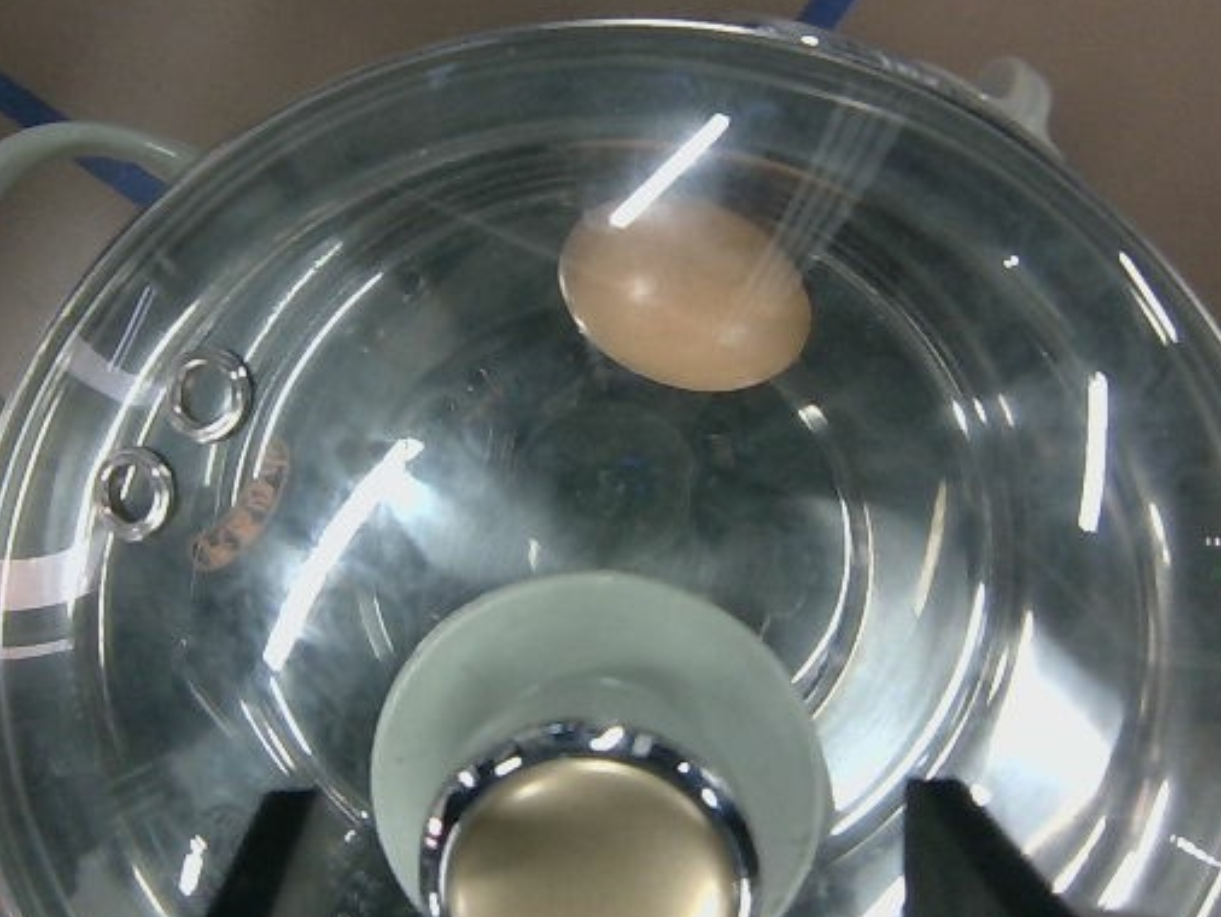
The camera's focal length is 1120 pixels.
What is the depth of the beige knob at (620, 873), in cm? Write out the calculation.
Physical size: about 3.6 cm
Endpoints: (445, 873), (734, 873)
Size in pixels = 734 - 445 = 289 px
Distance = focal length * physical size / size in pixels = 1120 * 3.6 / 289 = 14.0 cm
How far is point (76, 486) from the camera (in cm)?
20.3
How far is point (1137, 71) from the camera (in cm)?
30.0
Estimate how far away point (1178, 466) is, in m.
0.191
